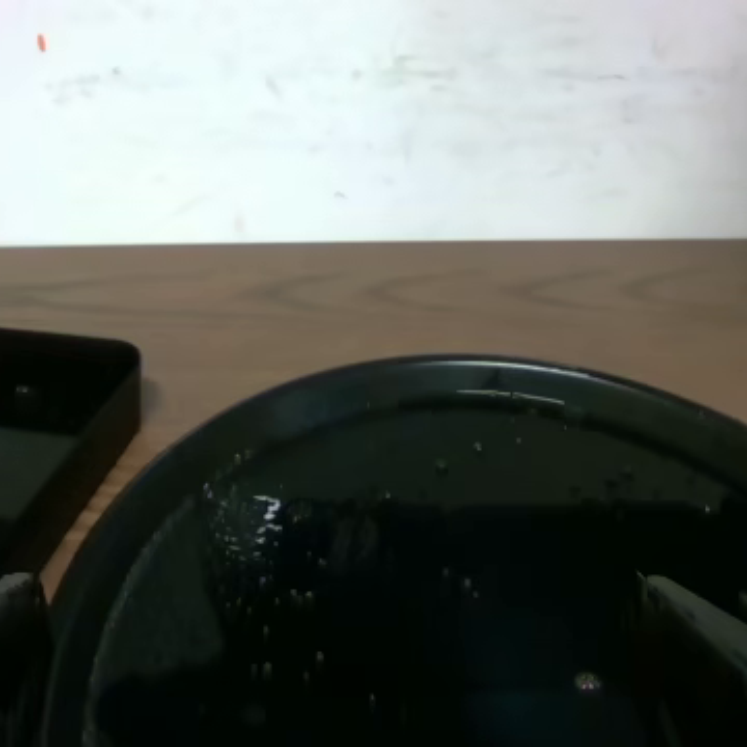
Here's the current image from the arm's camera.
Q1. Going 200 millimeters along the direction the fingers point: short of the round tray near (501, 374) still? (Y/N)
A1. Y.

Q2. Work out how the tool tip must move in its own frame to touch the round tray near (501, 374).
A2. Right by 97 millimeters, down by 103 millimeters and forward by 287 millimeters.

